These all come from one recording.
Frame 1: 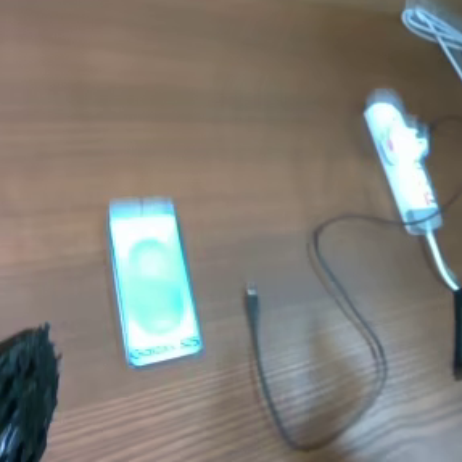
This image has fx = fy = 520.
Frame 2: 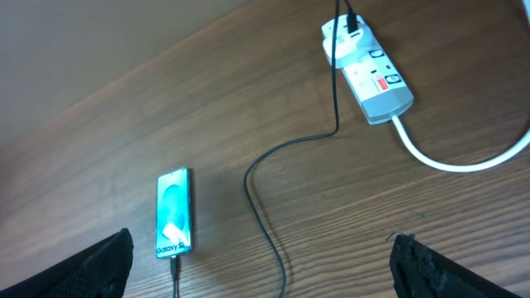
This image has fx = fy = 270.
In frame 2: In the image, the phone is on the left.
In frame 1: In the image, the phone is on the left.
